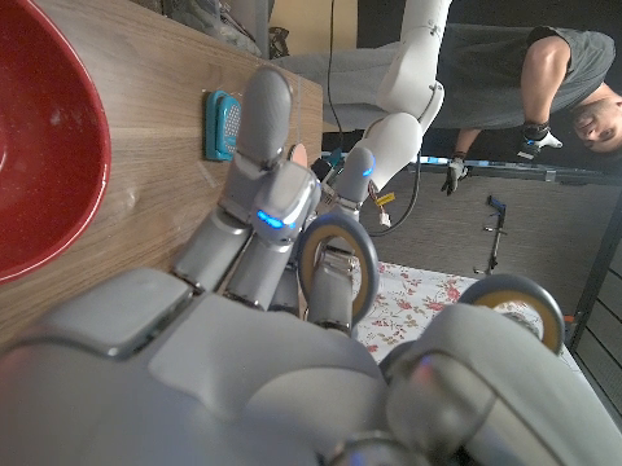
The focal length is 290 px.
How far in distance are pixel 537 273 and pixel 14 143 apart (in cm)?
254.3

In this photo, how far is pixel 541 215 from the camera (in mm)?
2224

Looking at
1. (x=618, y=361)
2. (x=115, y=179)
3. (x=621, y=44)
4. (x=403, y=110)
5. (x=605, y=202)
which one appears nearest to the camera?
(x=115, y=179)

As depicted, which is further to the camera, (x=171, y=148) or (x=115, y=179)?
(x=171, y=148)

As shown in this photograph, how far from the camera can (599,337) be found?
1.696 metres

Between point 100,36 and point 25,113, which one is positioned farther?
point 100,36

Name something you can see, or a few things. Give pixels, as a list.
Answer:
- grey handle rings (337, 260)

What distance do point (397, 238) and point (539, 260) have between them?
38.17 inches

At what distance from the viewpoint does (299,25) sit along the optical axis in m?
2.236

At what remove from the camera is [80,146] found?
8.74 inches

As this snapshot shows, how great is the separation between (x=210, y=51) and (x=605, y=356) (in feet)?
7.806

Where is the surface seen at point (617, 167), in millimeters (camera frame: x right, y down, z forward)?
(2141, -420, 2005)

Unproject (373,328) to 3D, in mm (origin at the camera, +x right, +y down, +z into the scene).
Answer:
(216, 304, 980)

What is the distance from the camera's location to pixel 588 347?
1.758 metres

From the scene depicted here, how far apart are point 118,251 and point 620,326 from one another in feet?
7.693

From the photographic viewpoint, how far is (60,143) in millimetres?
221

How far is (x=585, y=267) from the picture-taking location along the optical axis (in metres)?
1.876

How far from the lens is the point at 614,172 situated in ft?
6.662
